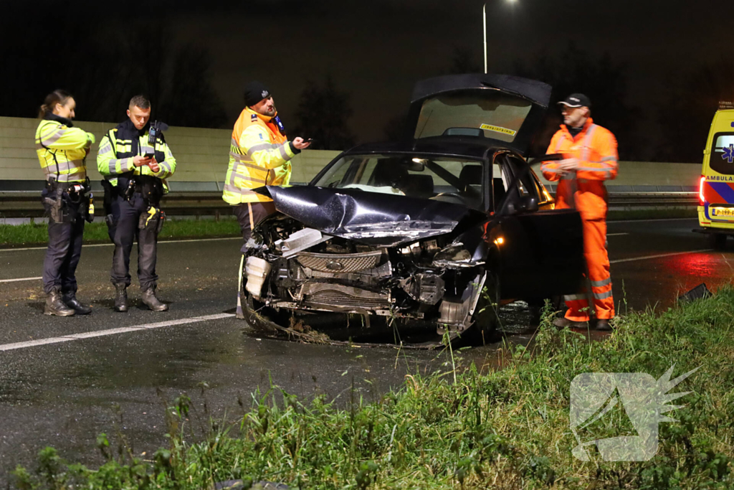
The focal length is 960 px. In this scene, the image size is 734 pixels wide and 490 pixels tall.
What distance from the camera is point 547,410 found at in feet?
15.5

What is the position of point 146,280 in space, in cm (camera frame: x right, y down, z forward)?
(-195, 32, 847)

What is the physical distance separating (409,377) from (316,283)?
5.03 feet

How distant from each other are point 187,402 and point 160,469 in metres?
0.54

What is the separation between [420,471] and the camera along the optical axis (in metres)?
3.86

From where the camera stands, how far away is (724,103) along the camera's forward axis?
652 inches

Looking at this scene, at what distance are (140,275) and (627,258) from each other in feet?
26.3

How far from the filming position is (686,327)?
716 centimetres

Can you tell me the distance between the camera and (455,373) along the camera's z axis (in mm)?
5516

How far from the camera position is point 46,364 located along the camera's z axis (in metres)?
6.16

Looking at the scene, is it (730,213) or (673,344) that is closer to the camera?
(673,344)

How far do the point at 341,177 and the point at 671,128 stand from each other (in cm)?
7575

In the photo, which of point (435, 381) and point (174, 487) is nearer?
point (174, 487)

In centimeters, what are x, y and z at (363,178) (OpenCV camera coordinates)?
(-3, -56, 807)

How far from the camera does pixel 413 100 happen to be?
364 inches

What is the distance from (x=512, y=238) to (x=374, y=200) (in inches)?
45.3

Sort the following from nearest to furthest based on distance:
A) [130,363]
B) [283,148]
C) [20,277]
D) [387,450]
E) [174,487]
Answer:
[174,487], [387,450], [130,363], [283,148], [20,277]

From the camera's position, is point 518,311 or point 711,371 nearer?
point 711,371

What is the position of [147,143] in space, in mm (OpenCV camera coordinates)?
(-1925, -892, 8406)

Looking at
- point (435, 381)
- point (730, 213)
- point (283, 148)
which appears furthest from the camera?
point (730, 213)

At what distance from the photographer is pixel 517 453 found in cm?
393

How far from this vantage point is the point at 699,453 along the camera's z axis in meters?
3.94

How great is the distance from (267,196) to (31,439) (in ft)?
12.5
